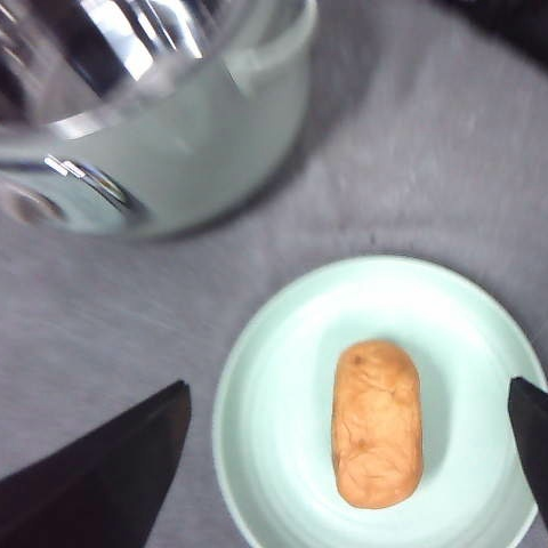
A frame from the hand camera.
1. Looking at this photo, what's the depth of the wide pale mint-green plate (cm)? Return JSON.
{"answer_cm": 29.9}
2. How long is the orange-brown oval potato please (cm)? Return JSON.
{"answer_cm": 8.9}
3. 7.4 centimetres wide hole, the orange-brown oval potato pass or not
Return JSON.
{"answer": true}
